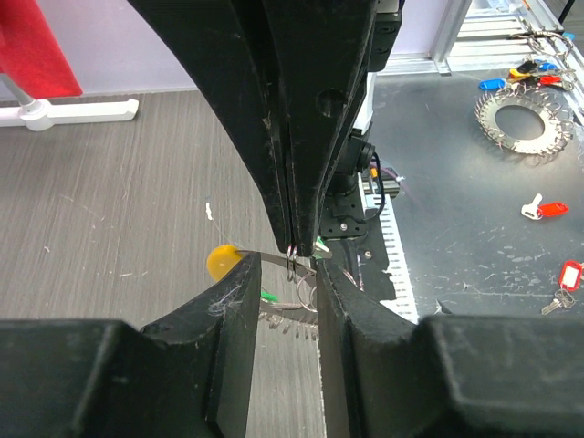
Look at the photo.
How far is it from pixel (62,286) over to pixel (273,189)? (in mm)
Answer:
About 506 mm.
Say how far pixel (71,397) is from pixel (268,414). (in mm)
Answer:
About 447 mm.
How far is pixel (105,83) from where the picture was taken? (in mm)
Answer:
About 713 mm.
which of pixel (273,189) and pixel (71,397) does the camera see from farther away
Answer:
Pixel (273,189).
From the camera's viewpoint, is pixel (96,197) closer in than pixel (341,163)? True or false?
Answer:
False.
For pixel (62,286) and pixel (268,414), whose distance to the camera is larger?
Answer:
Pixel (62,286).
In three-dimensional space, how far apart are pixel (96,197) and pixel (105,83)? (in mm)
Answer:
About 282 mm.
